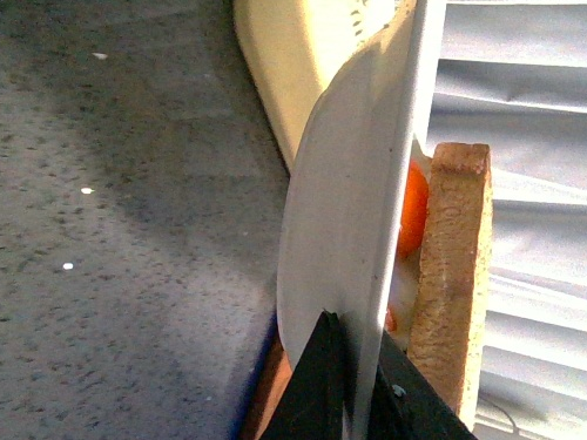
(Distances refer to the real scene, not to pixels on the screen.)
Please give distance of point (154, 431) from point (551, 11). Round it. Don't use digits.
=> forty-four centimetres
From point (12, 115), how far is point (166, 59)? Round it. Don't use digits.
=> eight centimetres
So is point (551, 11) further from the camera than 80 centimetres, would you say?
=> no
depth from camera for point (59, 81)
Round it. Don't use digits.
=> sixteen centimetres
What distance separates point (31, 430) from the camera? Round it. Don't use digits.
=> seventeen centimetres
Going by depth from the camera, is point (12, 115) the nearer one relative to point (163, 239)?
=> yes
